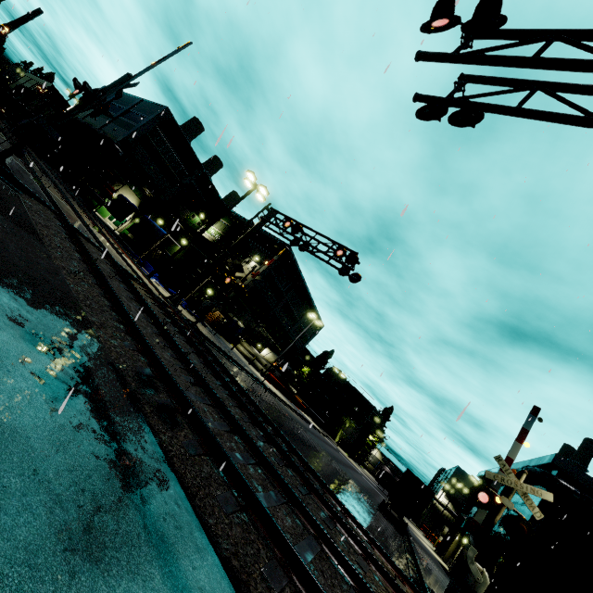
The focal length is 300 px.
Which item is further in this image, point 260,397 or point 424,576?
point 260,397

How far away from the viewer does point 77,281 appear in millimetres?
6711

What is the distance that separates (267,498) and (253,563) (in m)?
1.96

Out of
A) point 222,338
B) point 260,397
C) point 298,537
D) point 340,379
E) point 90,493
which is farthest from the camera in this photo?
point 340,379

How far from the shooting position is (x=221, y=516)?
360cm

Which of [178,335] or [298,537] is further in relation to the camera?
[178,335]

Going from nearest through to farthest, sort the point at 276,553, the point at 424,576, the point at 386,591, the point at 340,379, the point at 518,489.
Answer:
1. the point at 276,553
2. the point at 386,591
3. the point at 518,489
4. the point at 424,576
5. the point at 340,379

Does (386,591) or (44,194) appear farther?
(44,194)

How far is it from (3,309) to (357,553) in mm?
8375

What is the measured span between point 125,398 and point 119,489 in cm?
171

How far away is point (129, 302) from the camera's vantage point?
9070 mm

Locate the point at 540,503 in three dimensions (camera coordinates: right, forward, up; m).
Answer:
(15.62, 18.97, -13.25)

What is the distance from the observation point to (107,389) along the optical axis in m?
4.00

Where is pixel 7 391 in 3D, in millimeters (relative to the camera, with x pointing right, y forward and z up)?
(-2506, 2574, -825)

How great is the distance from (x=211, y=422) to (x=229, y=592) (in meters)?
3.59

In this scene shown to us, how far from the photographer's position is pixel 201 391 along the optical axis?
749 centimetres

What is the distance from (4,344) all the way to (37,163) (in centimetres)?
2405

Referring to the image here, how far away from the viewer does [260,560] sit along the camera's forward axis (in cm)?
344

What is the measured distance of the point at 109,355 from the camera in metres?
4.97

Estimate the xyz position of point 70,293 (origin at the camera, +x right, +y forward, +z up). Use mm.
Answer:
(-4479, 5887, 64)

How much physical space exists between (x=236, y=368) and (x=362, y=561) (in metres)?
16.2

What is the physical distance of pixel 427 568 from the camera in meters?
14.5

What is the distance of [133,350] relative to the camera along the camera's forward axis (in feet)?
19.0
